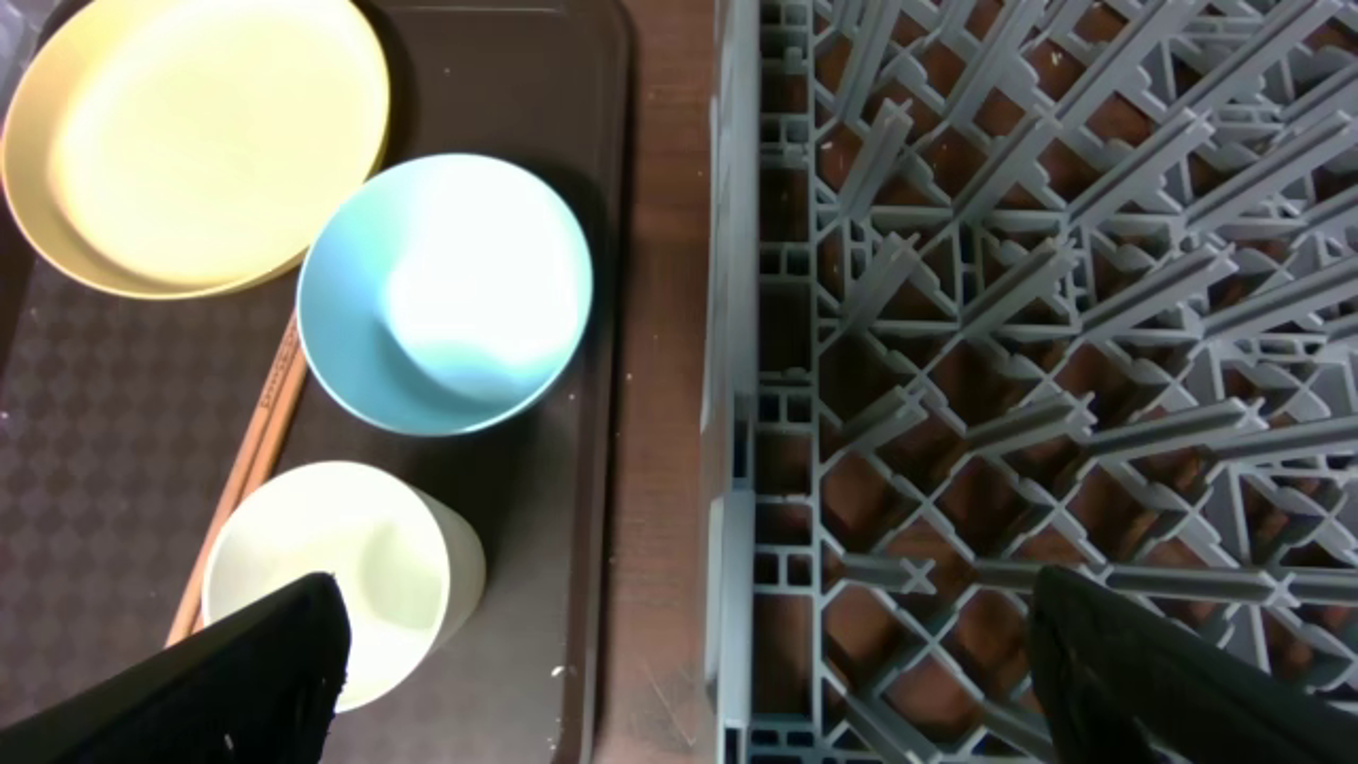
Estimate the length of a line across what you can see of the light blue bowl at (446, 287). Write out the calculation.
Actual size: about 11.5 cm
Opposite edges: (444, 155), (444, 433)
Size in pixels = 433 - 155 = 278 px
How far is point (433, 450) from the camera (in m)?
0.303
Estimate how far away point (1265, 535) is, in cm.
28.2
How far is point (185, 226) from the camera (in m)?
0.327
